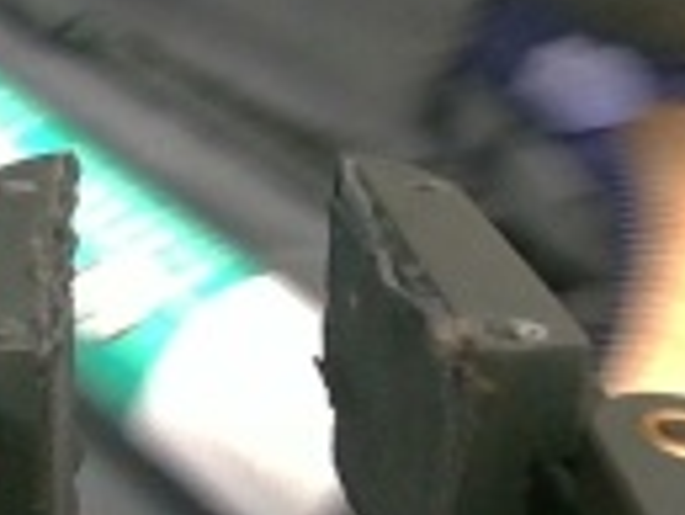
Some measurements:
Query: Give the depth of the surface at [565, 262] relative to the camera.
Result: 15.2 cm
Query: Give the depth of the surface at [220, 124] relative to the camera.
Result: 17.8 cm
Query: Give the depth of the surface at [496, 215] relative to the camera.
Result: 16.3 cm
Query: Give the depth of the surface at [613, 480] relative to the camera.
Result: 7.0 cm
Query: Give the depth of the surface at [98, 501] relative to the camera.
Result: 15.1 cm
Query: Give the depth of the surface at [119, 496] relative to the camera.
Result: 15.1 cm
